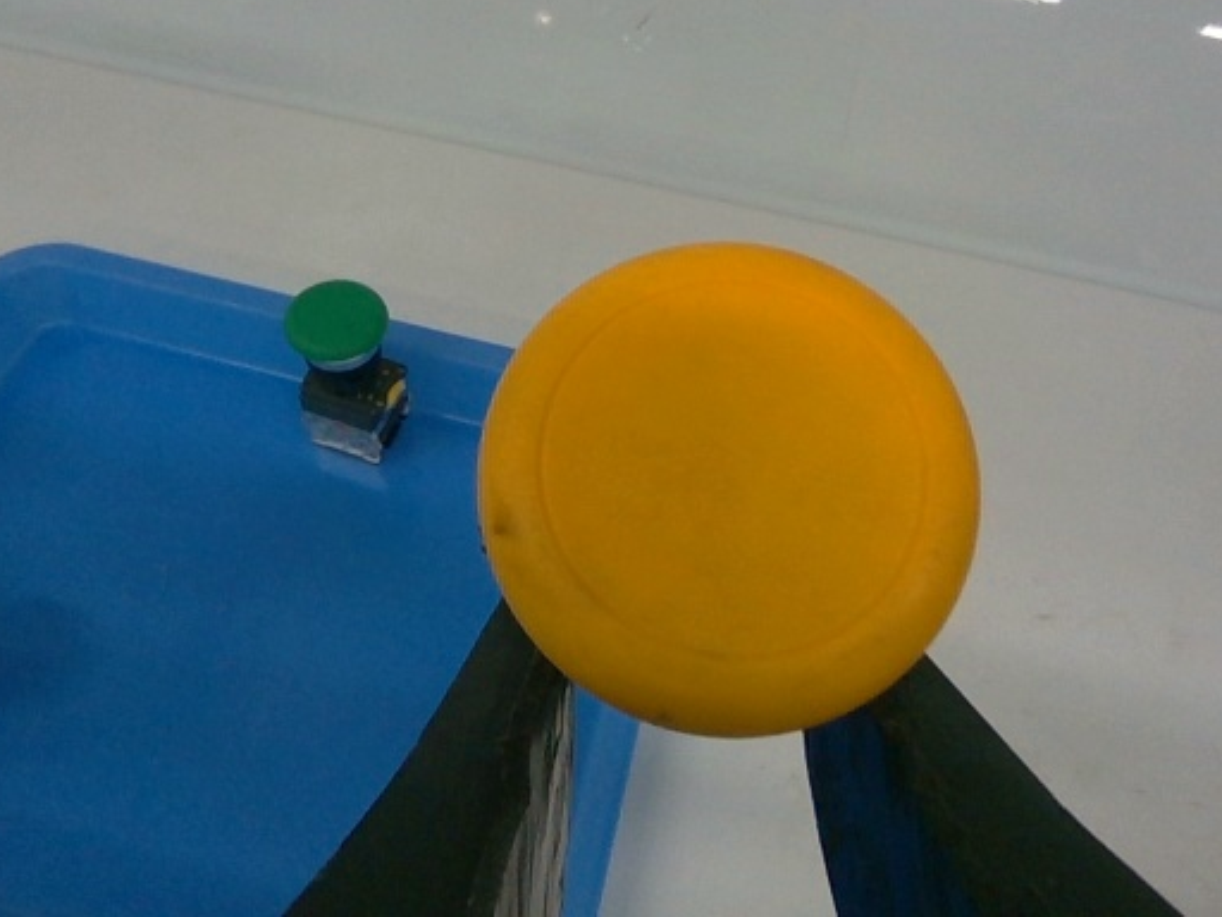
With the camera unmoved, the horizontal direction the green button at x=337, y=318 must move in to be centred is right.
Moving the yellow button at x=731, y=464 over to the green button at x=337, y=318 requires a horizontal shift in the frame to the left.
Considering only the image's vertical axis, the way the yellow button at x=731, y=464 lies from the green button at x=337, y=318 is down.
